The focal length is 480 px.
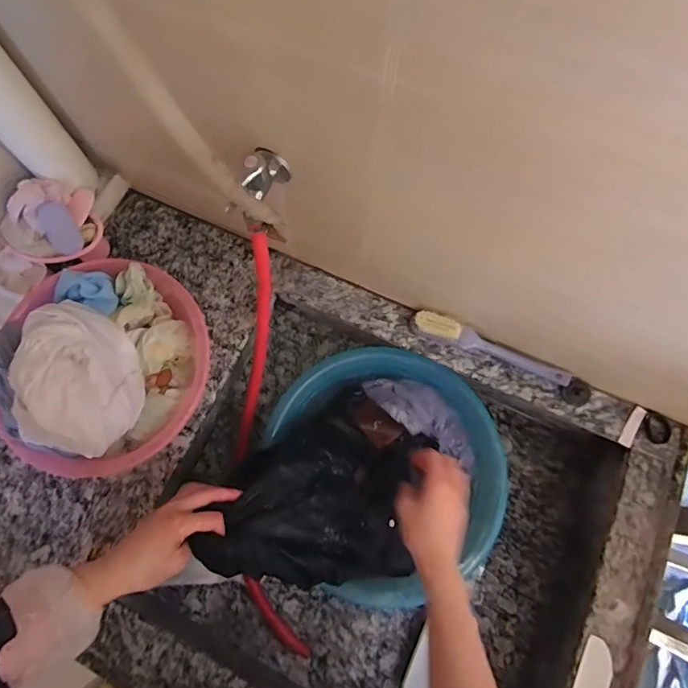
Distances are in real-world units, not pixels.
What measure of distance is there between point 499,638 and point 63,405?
70.9cm

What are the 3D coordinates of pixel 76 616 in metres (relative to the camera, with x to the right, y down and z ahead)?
(-0.254, 0.256, 0.454)

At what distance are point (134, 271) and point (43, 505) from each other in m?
0.341

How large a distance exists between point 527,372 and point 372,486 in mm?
273

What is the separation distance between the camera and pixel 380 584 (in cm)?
77.1

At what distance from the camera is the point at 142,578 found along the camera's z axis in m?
0.503

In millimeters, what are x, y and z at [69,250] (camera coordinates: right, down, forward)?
(-402, -137, 664)

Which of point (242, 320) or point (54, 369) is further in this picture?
point (242, 320)

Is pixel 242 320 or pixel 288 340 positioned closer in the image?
pixel 242 320

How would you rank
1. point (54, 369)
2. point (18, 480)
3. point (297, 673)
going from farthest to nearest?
point (297, 673) → point (18, 480) → point (54, 369)

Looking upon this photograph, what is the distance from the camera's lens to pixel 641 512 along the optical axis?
2.202ft

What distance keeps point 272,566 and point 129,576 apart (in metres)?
0.170

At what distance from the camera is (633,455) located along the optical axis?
0.690 m

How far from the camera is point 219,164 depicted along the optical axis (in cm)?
39.2

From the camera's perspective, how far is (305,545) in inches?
23.99

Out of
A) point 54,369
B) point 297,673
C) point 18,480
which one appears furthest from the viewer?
point 297,673

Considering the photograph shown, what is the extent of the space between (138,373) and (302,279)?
0.940 ft

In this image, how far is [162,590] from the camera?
753mm

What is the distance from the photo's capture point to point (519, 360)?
70.8cm

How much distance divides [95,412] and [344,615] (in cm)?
50.6

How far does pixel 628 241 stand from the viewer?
0.430m

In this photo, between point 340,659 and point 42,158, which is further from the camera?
point 340,659

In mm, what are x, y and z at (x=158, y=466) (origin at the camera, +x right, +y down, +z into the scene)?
(-256, 166, 653)
